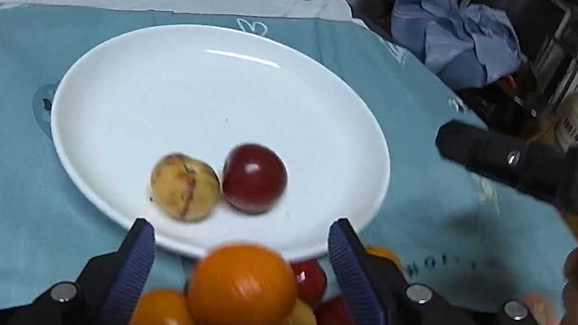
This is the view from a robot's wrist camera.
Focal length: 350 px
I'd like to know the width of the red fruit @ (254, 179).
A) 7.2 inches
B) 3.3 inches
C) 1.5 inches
C
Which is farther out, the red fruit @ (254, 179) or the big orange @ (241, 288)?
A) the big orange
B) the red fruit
B
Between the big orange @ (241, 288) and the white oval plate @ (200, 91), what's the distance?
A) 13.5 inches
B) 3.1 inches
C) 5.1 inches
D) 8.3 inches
D
